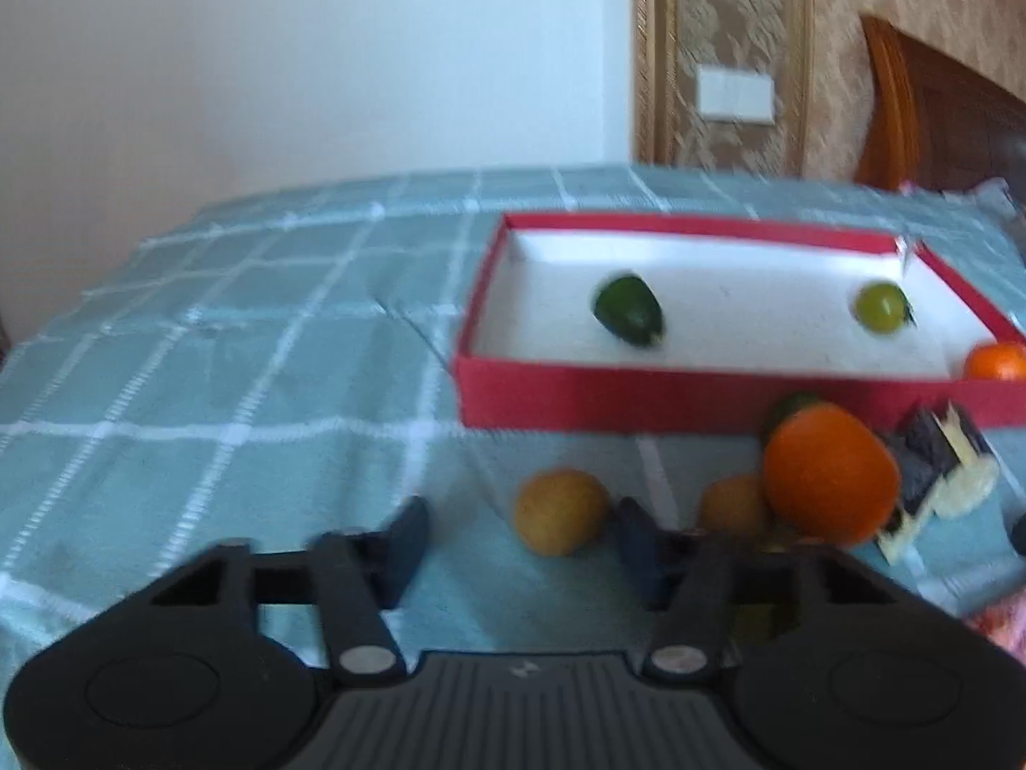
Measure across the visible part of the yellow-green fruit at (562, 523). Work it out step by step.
True span: about 2.6 cm
Edge pixels: (562, 469), (562, 555)
Apparent span = 555 - 469 = 86 px
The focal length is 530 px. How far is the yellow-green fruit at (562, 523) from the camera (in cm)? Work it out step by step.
Distance from the camera = focal length * true span / apparent span = 530 * 2.6 / 86 = 16.0 cm
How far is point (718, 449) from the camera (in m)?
0.198
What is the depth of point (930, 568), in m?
0.138
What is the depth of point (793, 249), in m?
0.336
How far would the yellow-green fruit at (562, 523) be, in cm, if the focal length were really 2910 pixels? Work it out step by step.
Distance from the camera = focal length * true span / apparent span = 2910 * 2.6 / 86 = 88.0 cm
